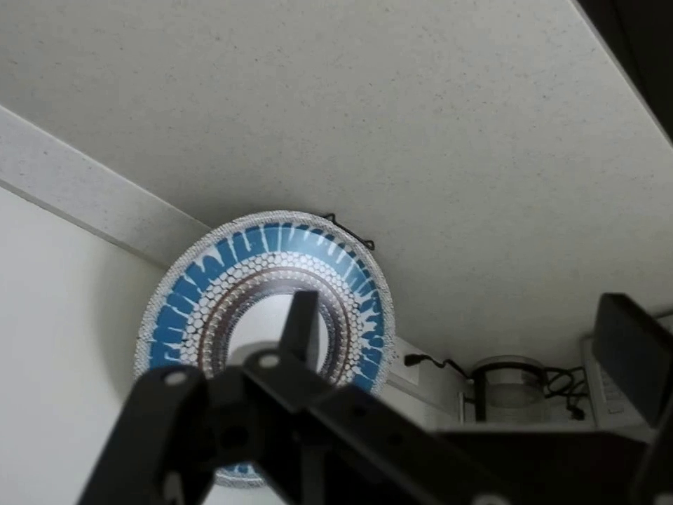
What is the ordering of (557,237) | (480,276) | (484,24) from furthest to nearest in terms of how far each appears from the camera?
(480,276)
(557,237)
(484,24)

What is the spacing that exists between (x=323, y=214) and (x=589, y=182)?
39.9 centimetres

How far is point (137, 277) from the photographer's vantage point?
2.636 ft

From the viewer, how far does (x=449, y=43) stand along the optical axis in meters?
0.562

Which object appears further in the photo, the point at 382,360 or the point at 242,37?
the point at 382,360

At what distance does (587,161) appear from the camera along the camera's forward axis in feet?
2.198

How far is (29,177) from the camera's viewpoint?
73.8 centimetres

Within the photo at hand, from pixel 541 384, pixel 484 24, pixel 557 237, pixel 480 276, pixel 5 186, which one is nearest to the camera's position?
pixel 484 24

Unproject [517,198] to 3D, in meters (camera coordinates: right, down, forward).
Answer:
(0.267, -0.080, 0.746)

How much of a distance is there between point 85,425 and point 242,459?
0.663 metres

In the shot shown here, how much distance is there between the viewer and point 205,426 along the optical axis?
110mm

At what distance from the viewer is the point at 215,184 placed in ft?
2.665

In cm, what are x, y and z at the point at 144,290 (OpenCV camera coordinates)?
(-29.4, 5.9, 80.4)

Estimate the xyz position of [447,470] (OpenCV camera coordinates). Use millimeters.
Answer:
(16, 32, 74)

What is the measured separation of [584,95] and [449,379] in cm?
80.7

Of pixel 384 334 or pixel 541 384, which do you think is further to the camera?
pixel 541 384

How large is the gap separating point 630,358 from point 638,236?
753 millimetres

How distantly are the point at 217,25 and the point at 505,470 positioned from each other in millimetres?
602

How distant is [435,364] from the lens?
3.955 feet

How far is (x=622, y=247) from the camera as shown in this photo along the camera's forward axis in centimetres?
80.3

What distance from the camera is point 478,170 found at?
70.9 centimetres

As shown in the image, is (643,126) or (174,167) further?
(174,167)

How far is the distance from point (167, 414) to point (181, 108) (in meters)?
0.660
